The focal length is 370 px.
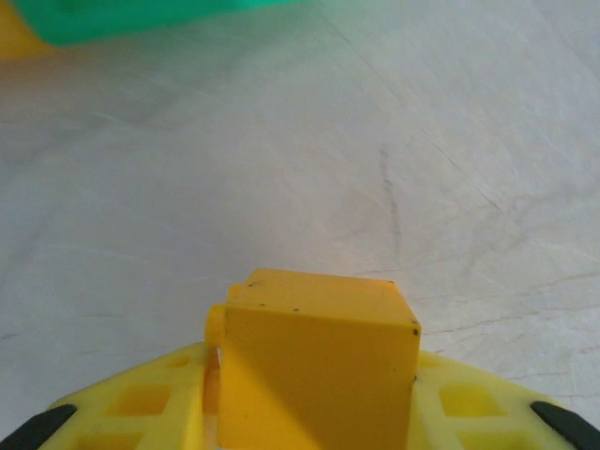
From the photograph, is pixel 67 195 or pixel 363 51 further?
pixel 67 195

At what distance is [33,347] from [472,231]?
7.91 inches

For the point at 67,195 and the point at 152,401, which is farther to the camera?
the point at 67,195

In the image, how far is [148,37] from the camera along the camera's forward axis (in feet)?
0.52

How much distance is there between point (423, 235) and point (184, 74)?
118 mm

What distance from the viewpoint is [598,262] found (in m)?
0.13

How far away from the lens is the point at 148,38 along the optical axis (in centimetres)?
15.7

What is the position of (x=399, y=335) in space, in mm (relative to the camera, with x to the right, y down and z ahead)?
(18, 19, 65)

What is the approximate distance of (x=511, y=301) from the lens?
13.6 centimetres

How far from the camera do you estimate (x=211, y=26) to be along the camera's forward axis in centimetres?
15.2

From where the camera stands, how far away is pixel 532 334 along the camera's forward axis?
13.6cm

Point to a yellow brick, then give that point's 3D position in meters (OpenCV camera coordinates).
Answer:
(318,356), at (0.004, 0.023, 0.066)

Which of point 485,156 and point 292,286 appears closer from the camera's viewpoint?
point 292,286

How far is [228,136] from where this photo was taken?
153 millimetres

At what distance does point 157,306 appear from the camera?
16.0cm

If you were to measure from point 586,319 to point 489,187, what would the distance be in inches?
2.30

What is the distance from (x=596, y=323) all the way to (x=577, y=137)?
0.222ft

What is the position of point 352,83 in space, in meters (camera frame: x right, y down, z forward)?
(0.022, -0.056, 0.144)
